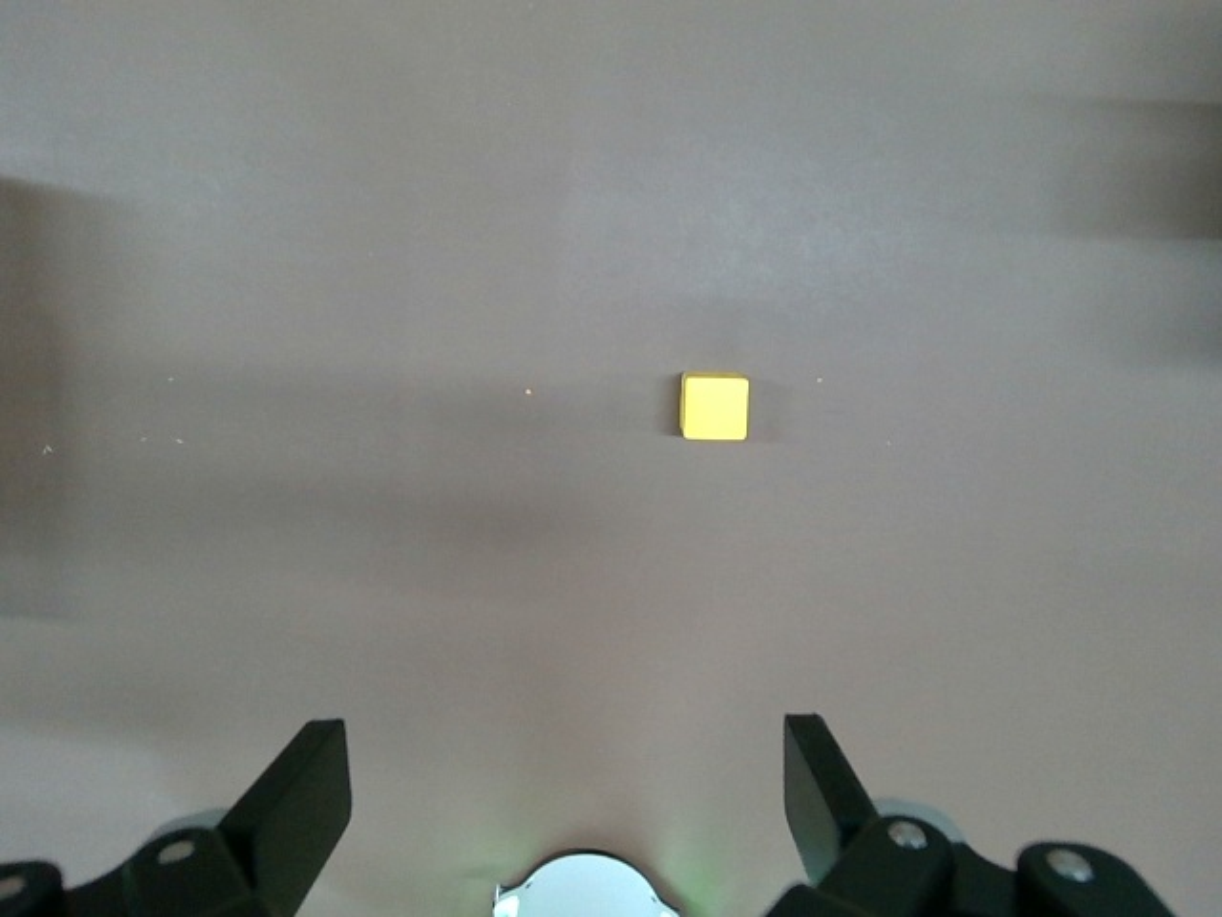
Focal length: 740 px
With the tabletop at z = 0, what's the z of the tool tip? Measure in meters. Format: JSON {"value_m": 0.482}
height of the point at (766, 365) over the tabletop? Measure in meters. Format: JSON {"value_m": 0.000}
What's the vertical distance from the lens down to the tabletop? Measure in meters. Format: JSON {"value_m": 0.629}
